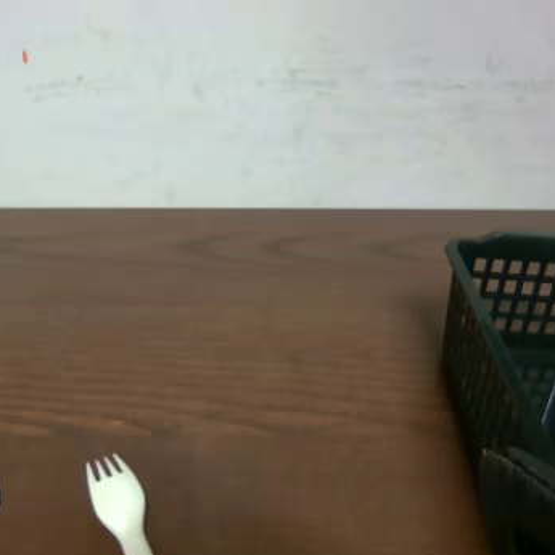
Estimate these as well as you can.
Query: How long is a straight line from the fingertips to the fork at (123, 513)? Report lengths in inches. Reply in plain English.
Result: Distance from the claw tips to the fork at (123, 513) is estimated at 7.8 in.
